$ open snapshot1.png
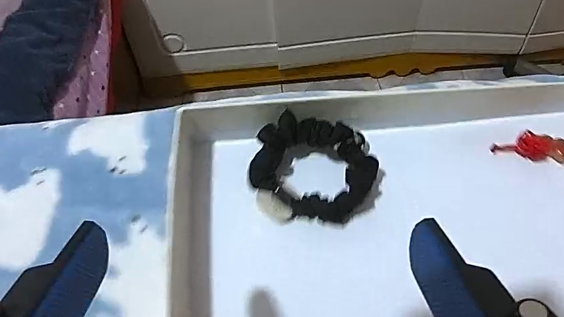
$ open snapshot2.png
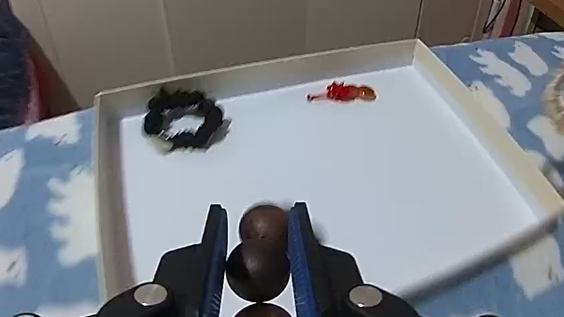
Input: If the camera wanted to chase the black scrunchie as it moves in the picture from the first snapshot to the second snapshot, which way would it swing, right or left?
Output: left
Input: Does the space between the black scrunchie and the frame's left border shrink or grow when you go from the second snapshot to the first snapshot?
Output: grow
